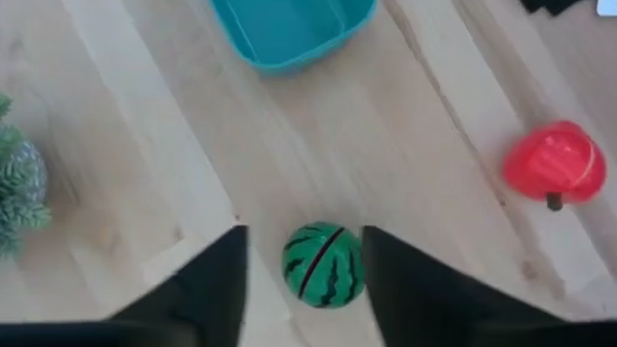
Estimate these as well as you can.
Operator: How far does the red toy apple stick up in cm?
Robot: around 5.2 centimeters
